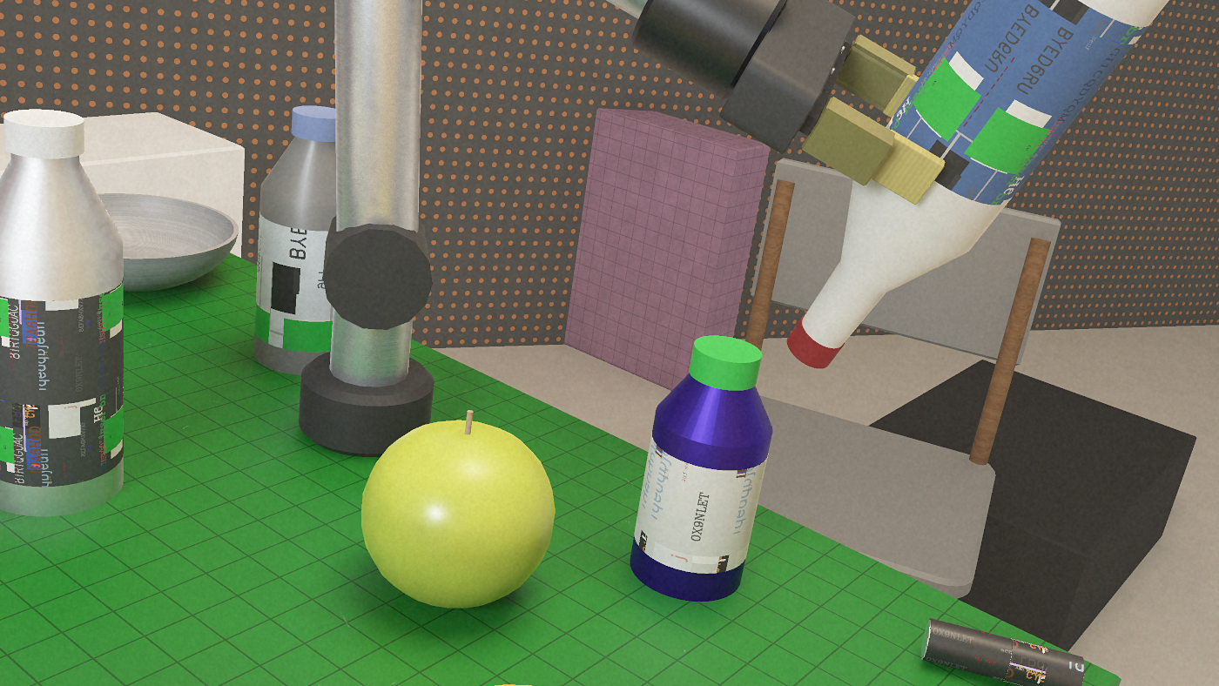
What's the depth of the bottle seen at (980, 138) in this frame in m? Answer: 0.61 metres
What's the depth of point (1214, 593) in this frame in m? Answer: 2.57 metres
What's the depth of the battery seen at (1000, 656) in this frame in m? Answer: 0.52 metres
What's the depth of point (847, 310) in this frame in m? Answer: 0.71 metres
What's the depth of point (426, 179) in this frame in m? Answer: 2.99 metres
What's the depth of point (670, 70) in this frame in m? Answer: 3.14 metres
How far away does point (1141, 325) sit from the point where this was shot in m? Answer: 4.24 metres
